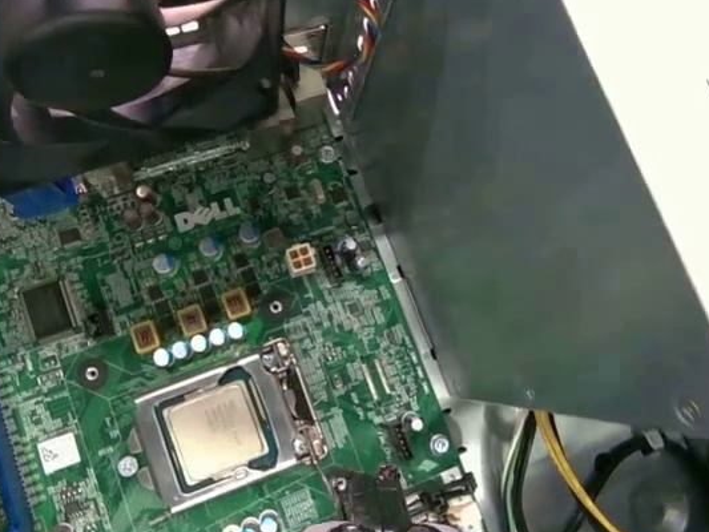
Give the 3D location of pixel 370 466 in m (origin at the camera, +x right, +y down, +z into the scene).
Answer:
(0.006, 0.081, 0.210)

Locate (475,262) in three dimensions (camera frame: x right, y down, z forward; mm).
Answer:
(38, -1, 165)

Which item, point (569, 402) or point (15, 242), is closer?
point (569, 402)

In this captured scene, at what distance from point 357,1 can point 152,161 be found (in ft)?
0.350

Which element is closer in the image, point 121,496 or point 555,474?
point 121,496

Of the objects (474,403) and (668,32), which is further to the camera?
(474,403)

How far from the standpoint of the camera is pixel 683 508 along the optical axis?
0.787ft

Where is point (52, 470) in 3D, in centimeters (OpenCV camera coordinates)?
(-11.3, 7.6, 19.1)

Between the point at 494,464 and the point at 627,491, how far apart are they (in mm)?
66

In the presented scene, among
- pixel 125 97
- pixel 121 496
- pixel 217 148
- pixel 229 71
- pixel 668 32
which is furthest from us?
pixel 217 148

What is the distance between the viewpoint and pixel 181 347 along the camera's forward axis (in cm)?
19.9

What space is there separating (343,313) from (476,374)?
0.060m

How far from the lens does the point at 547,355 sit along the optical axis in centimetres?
14.2

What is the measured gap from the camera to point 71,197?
208mm

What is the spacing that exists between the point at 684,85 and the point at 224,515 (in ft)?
0.647

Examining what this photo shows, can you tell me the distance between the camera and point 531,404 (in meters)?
0.160

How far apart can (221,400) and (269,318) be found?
0.123 feet

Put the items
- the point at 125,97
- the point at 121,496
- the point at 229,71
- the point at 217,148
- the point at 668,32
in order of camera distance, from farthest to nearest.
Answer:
1. the point at 217,148
2. the point at 121,496
3. the point at 229,71
4. the point at 125,97
5. the point at 668,32

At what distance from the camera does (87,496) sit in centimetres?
19.1

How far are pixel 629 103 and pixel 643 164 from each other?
1.1 centimetres

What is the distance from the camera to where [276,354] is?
8.22 inches

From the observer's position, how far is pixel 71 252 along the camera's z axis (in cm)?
20.7

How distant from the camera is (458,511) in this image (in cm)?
19.9
